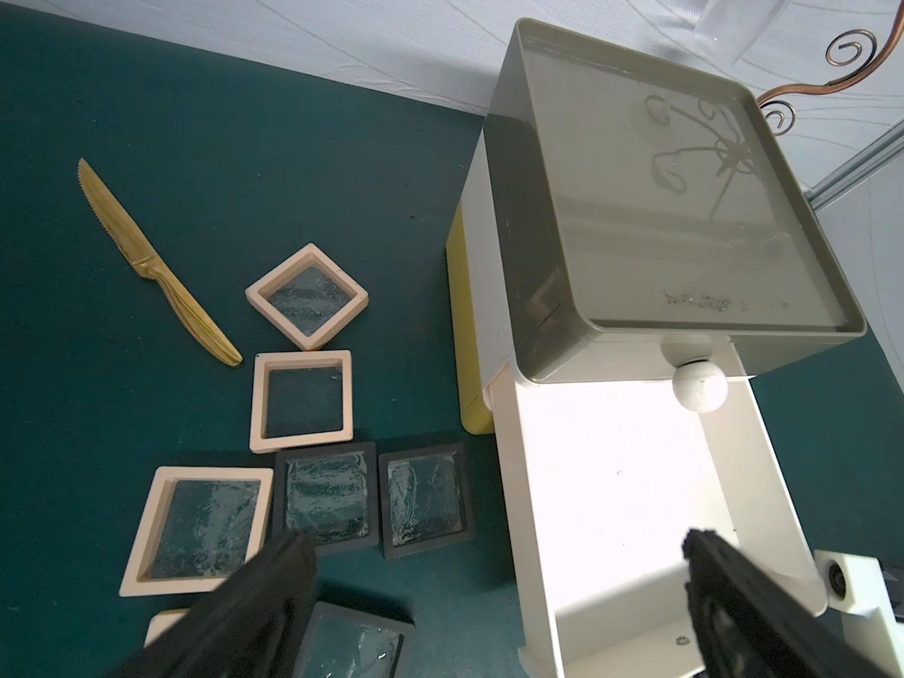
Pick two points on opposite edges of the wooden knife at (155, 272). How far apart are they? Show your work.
Actual span ≈ 20.7 cm
Edge pixels: (78, 175), (230, 366)
Apparent span = √((230 − 78)² + (366 − 175)²) = 244 px
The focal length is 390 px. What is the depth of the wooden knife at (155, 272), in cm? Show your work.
Distance = focal length × actual span / apparent span = 390 × 20.7 / 244 = 33.1 cm
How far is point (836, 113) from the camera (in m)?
0.59
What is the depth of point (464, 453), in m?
0.32
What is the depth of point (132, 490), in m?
0.26
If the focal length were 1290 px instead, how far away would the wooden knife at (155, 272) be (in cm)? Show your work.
Distance = focal length × actual span / apparent span = 1290 × 20.7 / 244 = 109.4 cm
